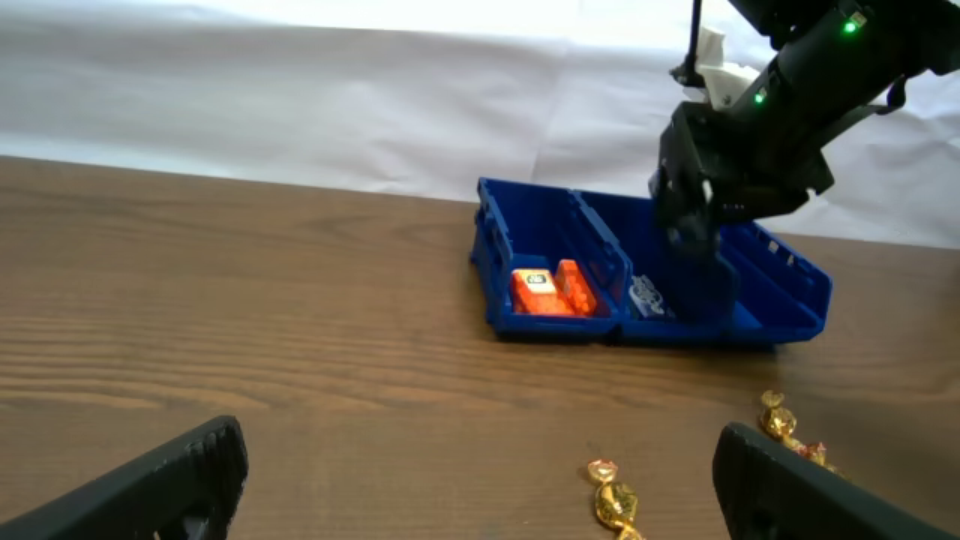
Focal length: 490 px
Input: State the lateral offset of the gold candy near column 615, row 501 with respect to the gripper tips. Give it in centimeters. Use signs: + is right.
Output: 7.5
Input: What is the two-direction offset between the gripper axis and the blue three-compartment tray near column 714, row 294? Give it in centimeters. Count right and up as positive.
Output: 19.1, -13.0
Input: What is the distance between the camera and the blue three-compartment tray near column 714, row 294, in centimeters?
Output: 41.7
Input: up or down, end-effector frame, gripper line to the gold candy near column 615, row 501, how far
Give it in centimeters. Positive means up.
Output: -16.6
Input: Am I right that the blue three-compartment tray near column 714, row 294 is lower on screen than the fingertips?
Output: no
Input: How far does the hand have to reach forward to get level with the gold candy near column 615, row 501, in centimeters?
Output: 12.2
